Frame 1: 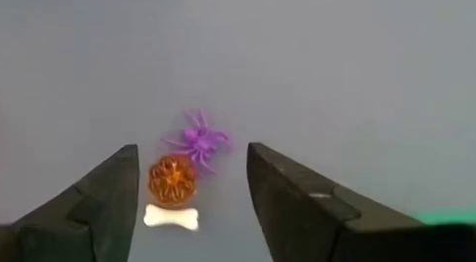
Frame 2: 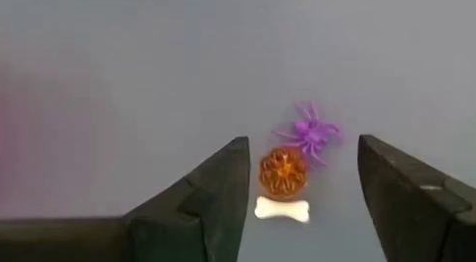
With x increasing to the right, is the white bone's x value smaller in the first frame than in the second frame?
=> yes
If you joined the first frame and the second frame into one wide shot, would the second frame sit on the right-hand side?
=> no
